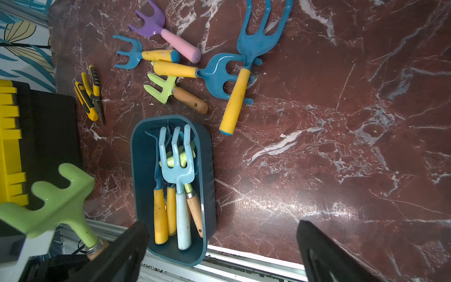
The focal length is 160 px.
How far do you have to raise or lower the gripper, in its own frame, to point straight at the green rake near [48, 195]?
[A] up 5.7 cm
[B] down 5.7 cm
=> [B]
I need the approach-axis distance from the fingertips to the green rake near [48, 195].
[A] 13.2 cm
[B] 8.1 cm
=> [B]
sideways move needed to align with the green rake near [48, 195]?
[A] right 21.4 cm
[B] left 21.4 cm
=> [B]
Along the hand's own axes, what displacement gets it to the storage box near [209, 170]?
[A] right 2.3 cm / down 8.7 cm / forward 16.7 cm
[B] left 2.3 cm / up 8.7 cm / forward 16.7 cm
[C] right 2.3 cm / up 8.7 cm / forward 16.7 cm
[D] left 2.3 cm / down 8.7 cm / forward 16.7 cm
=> [D]
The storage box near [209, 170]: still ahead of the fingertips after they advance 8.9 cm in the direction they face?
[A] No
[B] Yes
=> [B]
